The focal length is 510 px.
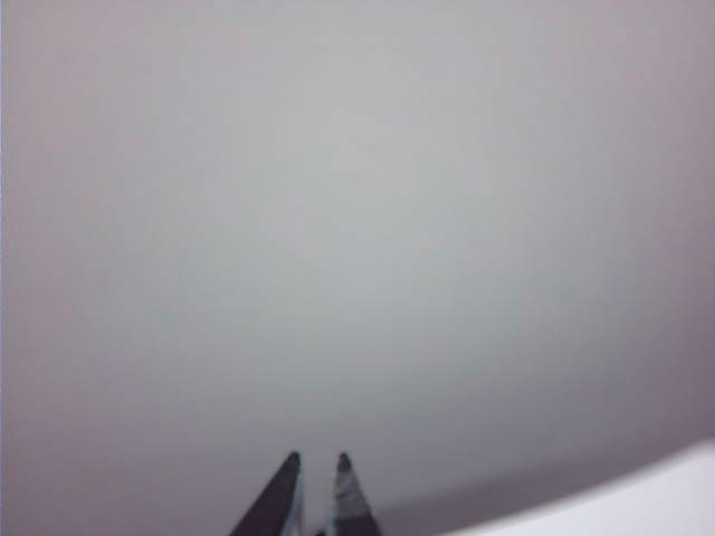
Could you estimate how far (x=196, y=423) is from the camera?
30.84 inches

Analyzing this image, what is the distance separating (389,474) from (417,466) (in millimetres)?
54

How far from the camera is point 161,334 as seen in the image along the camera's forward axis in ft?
2.390

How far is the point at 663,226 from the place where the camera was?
36.90 inches

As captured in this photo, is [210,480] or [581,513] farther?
[210,480]

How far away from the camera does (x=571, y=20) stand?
2.557ft

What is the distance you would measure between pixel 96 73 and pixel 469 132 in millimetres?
509

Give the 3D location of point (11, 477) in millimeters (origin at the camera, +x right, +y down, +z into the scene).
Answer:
(-510, 299, 726)

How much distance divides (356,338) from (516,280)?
0.295 meters

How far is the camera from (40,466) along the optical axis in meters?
0.734

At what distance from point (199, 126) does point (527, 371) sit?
2.275 feet

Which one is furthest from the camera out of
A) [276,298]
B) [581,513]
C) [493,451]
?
[493,451]

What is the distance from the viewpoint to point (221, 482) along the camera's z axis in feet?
2.713

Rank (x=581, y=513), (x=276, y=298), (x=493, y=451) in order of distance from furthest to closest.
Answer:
(x=493, y=451), (x=276, y=298), (x=581, y=513)

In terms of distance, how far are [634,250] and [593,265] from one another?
8.7 cm

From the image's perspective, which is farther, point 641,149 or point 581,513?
point 641,149

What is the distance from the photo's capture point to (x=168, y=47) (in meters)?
0.624

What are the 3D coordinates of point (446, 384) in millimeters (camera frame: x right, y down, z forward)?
(140, 204, 894)

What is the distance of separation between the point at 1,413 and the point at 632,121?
41.67 inches

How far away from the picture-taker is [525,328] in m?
0.909

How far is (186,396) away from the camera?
2.512 feet

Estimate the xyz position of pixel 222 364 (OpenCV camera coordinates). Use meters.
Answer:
(-0.217, 0.144, 0.767)

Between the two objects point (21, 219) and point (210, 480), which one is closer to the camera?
point (21, 219)
